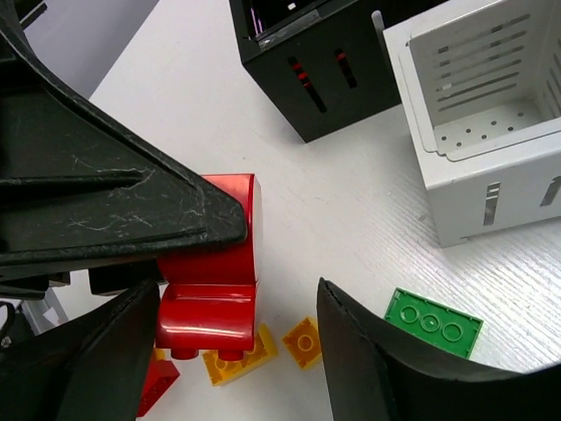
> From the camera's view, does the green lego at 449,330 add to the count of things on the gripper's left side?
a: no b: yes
a: no
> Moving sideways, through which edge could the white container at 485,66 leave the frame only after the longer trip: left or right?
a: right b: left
b: left
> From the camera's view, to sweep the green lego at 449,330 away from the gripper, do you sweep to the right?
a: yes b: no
a: yes
